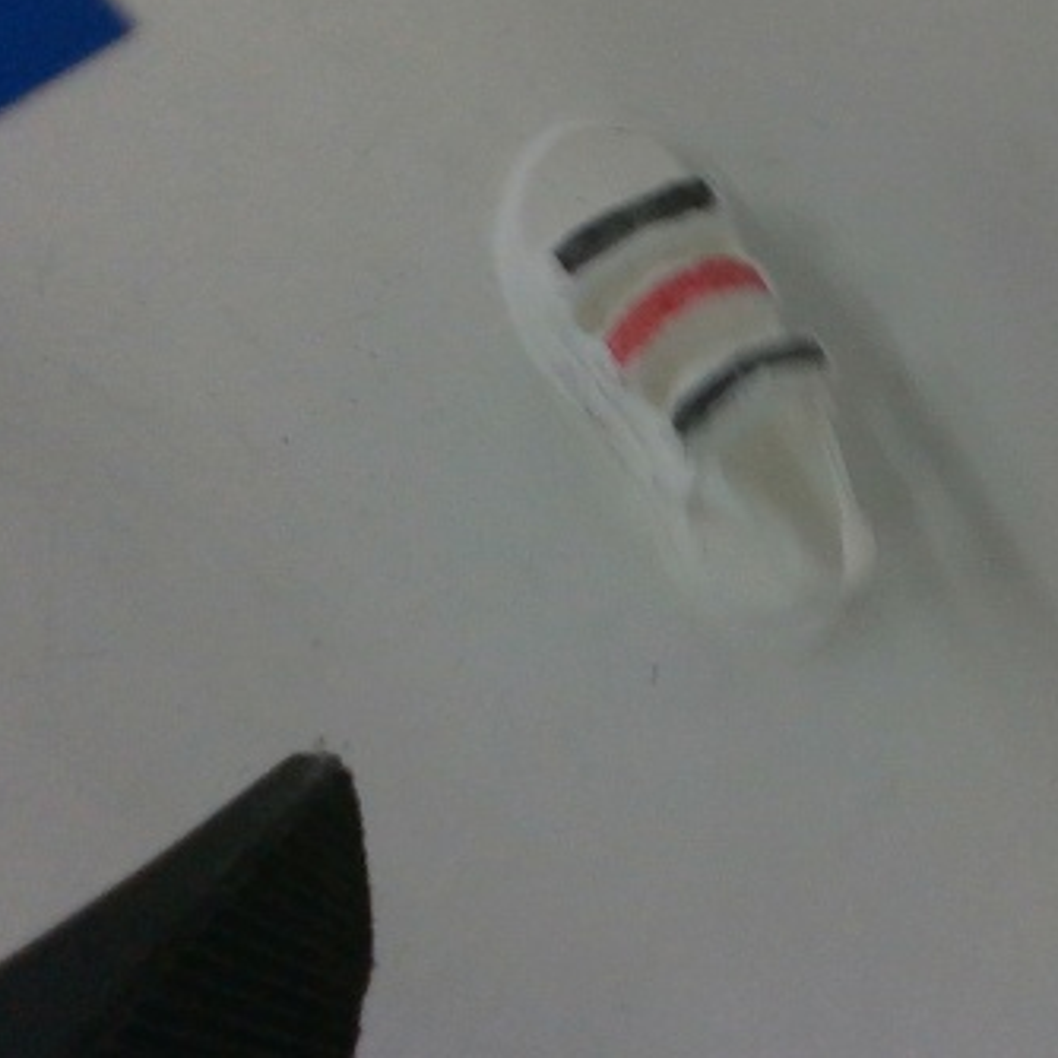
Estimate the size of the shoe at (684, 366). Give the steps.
Physical size ≈ 12.7 cm
Edge pixels: (539, 145), (837, 597)
Size in pixels = sqrt((837 - 539)^2 + (597 - 145)^2) = 541 px
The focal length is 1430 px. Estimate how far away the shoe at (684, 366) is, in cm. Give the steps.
Depth = focal length * physical size / size in pixels = 1430 * 12.7 / 541 = 33.6 cm
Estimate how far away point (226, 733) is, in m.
0.301
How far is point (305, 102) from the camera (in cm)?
31.7
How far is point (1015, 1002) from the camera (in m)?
0.370
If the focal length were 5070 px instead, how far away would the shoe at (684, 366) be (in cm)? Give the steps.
Depth = focal length * physical size / size in pixels = 5070 * 12.7 / 541 = 119.0 cm
